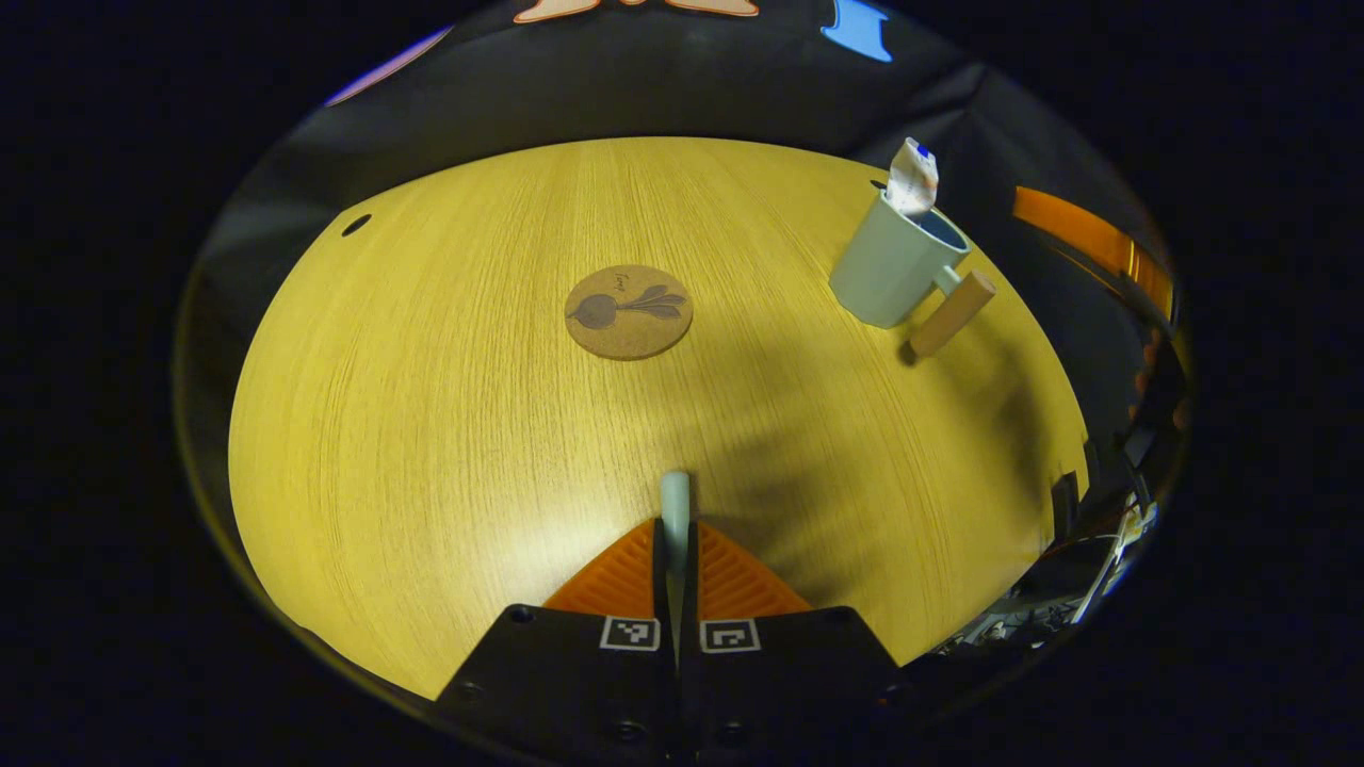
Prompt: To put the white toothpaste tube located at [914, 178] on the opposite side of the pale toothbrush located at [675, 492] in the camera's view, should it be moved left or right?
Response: left

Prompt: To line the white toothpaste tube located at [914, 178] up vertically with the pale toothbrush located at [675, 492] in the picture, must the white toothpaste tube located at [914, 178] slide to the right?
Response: no

